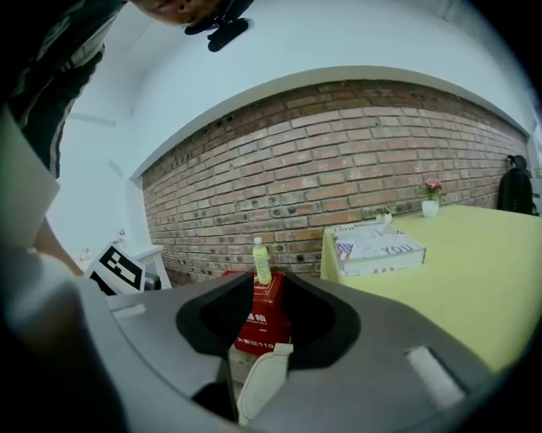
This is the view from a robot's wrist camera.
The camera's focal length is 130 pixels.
farther object (pixel <249, 256> | pixel <305, 112>)	pixel <249, 256>
pixel <279, 315> depth estimate	505 mm
closer to viewer pixel <182, 248> vs pixel <272, 285>	pixel <272, 285>
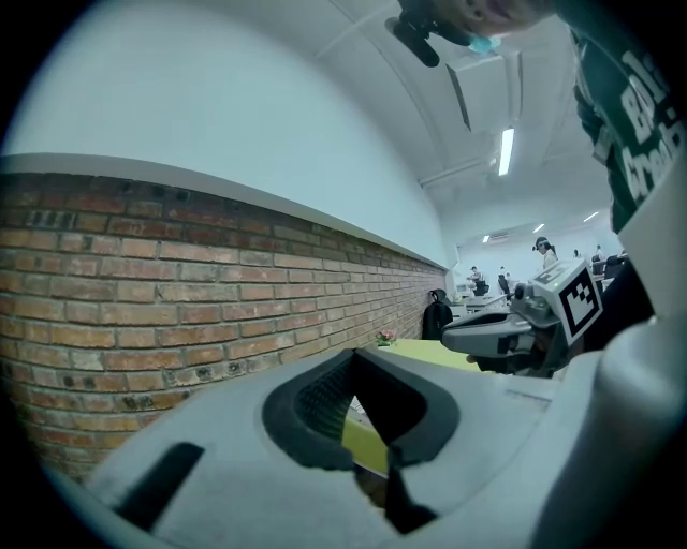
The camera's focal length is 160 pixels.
farther object (pixel <464, 173> | pixel <216, 240>)	pixel <464, 173>
pixel <435, 312> depth estimate	1603 mm
closer to viewer pixel <379, 157> vs pixel <433, 208>	pixel <379, 157>
